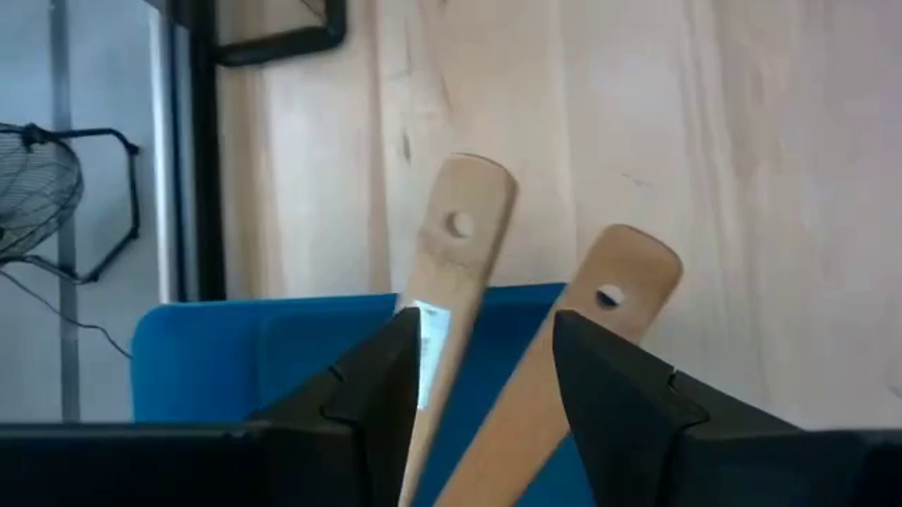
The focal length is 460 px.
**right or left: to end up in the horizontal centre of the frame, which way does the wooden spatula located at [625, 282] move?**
left

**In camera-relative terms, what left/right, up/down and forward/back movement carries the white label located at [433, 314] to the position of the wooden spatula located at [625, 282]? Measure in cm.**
5.1 cm right; 1.0 cm up; 1.5 cm back

